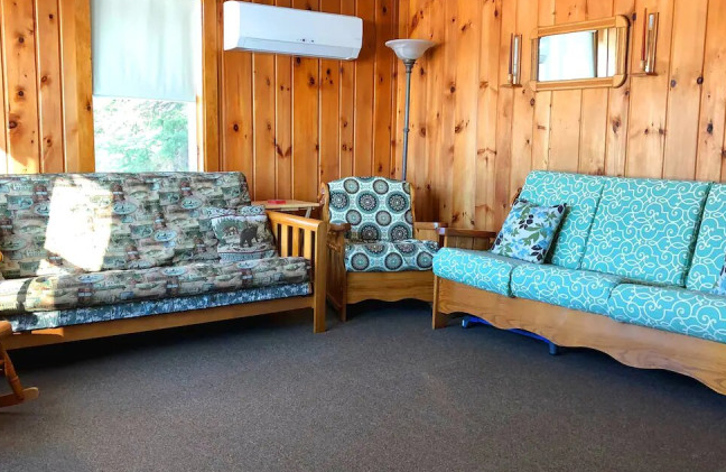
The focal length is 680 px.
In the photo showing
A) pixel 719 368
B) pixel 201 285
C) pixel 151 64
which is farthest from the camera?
pixel 151 64

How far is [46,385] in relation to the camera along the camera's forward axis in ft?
9.40

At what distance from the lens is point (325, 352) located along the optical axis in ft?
11.2

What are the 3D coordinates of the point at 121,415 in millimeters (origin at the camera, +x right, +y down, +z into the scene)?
(-919, 682, 2577)

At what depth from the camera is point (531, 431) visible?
2.54m

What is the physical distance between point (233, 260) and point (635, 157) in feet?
7.44

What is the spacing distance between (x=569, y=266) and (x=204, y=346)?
1.95 meters

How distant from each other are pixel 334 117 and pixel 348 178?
0.66 m

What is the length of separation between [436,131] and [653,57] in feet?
5.46

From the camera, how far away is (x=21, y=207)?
3335 mm

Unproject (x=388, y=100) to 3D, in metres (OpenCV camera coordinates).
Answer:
(0.19, -1.03, 5.15)

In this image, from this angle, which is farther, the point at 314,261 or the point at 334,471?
the point at 314,261

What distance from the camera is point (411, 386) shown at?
297cm

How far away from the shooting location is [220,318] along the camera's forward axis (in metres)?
3.41

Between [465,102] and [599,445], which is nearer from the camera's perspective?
[599,445]

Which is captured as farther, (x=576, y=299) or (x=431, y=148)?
(x=431, y=148)

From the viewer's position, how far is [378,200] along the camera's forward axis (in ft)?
14.7

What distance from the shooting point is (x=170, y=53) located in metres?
4.18

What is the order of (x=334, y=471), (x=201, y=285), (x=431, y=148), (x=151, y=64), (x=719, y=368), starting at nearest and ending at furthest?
(x=334, y=471)
(x=719, y=368)
(x=201, y=285)
(x=151, y=64)
(x=431, y=148)

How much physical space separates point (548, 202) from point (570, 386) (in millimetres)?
1188

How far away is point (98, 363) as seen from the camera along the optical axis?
3.16 meters

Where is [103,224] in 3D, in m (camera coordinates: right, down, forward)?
(-1.34, -0.06, 3.48)

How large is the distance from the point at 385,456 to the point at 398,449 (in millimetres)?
76
